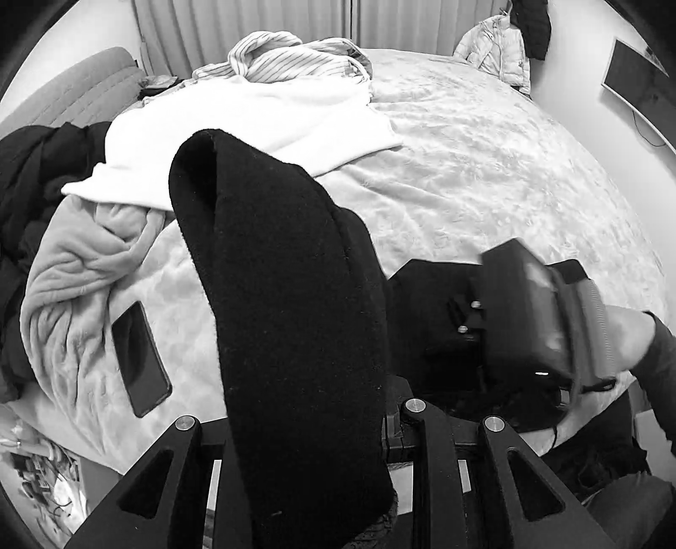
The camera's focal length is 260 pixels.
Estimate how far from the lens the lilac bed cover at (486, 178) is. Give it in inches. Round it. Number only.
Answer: 16
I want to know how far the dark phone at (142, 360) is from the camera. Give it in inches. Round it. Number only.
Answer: 10
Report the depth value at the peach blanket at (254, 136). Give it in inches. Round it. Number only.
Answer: 16
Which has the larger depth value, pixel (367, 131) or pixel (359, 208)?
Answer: pixel (367, 131)
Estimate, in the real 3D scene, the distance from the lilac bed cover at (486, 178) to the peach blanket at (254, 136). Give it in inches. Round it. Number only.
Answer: 17
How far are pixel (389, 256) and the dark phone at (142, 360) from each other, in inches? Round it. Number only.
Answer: 14
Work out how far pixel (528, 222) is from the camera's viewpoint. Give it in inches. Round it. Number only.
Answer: 14
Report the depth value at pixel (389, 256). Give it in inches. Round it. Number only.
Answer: 13
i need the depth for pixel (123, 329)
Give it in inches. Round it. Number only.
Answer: 11
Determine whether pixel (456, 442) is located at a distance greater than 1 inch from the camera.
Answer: Yes.
